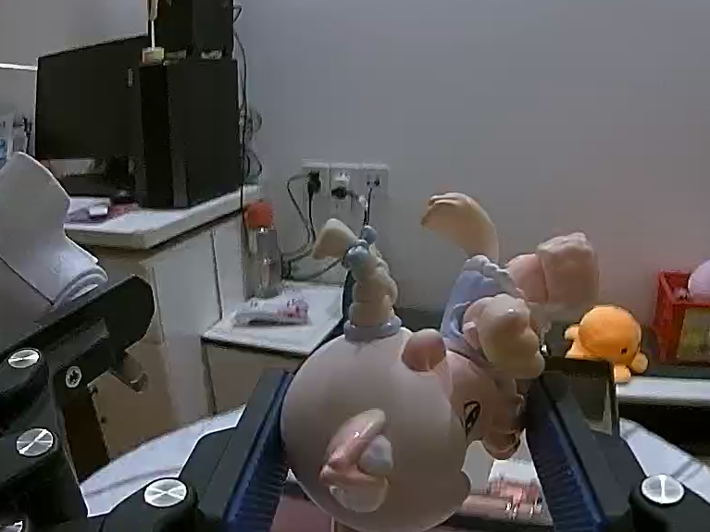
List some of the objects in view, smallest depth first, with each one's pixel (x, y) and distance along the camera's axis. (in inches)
- orange plush toy: [605, 333], 45.3 in
- black speaker: [188, 153], 50.9 in
- black computer monitor: [85, 109], 58.7 in

